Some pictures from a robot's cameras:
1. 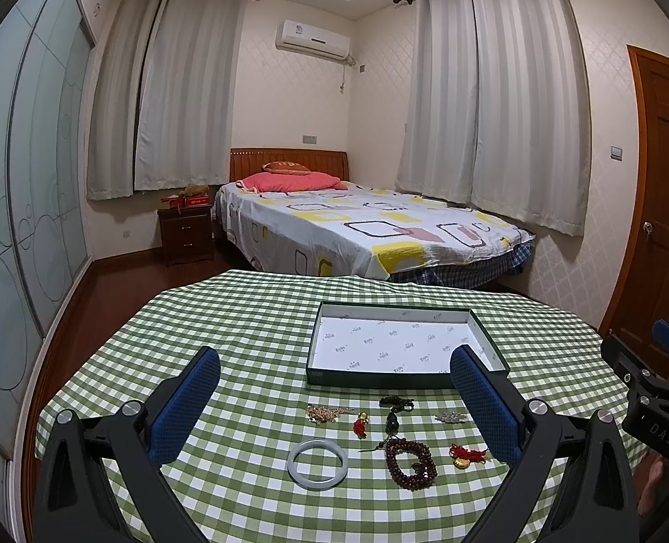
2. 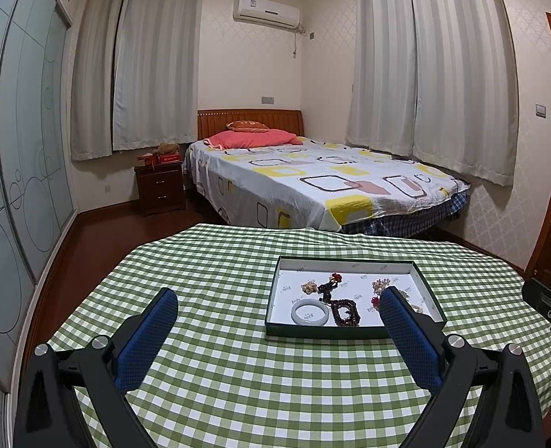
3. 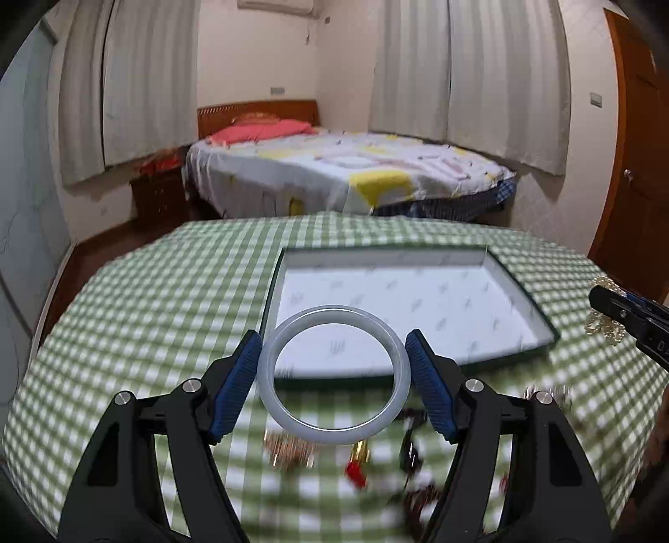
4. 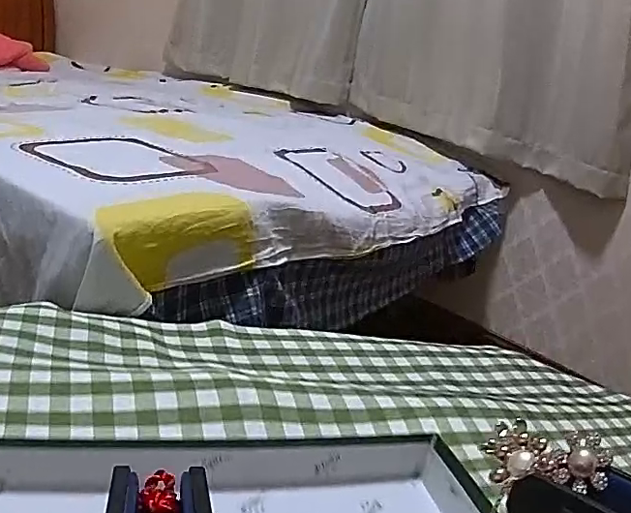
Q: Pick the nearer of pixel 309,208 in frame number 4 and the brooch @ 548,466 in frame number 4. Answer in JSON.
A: {"value": "brooch @ 548,466 in frame number 4"}
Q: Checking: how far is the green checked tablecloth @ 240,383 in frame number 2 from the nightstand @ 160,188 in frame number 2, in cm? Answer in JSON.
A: {"value_cm": 212.5}
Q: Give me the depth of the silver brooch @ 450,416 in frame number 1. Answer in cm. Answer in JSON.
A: {"value_cm": 32.8}
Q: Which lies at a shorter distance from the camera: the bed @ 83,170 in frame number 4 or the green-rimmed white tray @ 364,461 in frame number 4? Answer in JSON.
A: {"value": "green-rimmed white tray"}
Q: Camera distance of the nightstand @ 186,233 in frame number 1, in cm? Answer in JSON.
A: {"value_cm": 201.3}
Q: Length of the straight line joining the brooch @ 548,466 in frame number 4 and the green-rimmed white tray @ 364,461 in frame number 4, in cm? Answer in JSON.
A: {"value_cm": 20.7}
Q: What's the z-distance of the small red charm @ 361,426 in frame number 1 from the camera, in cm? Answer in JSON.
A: {"value_cm": 30.6}
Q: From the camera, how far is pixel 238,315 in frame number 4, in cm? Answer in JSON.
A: {"value_cm": 69.5}
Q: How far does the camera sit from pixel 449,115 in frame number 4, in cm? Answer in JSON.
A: {"value_cm": 168.5}
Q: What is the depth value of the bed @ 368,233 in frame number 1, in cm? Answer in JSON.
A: {"value_cm": 97.8}
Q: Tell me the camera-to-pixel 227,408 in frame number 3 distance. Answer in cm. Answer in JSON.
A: {"value_cm": 6.8}
